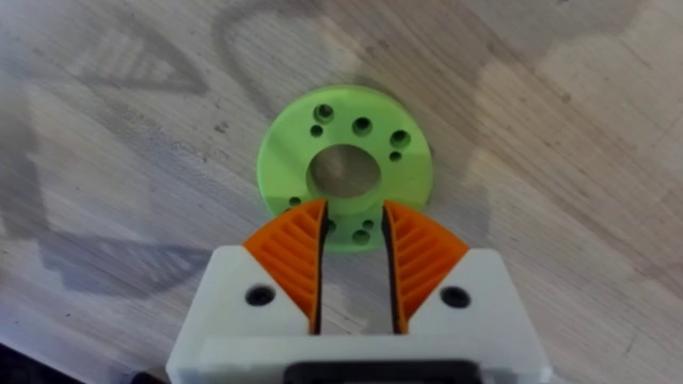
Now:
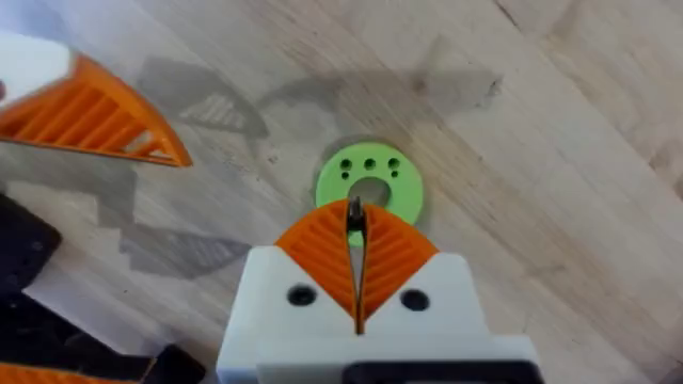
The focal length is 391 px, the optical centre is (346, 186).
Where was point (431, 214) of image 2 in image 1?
[481, 194]
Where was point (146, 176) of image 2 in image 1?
[49, 166]
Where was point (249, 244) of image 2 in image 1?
[209, 250]
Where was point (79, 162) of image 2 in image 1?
out of view
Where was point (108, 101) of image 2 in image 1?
out of view
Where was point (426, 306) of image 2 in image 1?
on the gripper
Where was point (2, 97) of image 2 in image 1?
out of view
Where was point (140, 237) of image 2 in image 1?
[65, 248]
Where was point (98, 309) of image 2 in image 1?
[43, 336]
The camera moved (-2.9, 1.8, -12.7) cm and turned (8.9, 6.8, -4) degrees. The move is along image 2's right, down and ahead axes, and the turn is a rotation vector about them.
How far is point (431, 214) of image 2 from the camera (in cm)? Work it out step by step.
Same point in image 1: (481, 194)
Lens distortion: small
Corrected for the turn = (481, 194) rotated by (-8.9, -6.8, 4) degrees = (430, 262)
Disparity in y = 262 - 214 = 48 px
Pixels from centre = 262 - 186 = 76 px
Depth = (focal length × move down - pixels from centre × move ahead) / disparity = (391 × 1.8 - 76 × (-12.7)) / 48 = (703.8 - (-965.2)) / 48 = 1669 / 48 = 34.8 cm
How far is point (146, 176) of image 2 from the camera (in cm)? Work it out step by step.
Same point in image 1: (49, 166)
Lens distortion: small
Corrected for the turn = (49, 166) rotated by (-8.9, -6.8, 4) degrees = (-32, 203)
Disparity in x = -32 - 146 = -178 px
Pixels from centre = -32 - 346 = -378 px
Depth = (focal length × move right - pixels from centre × move ahead) / disparity = (391 × (-2.9) - (-378) × (-12.7)) / (-178) = (-1133.9 - 4800.6) / (-178) = -5934.5 / (-178) = 33.3 cm
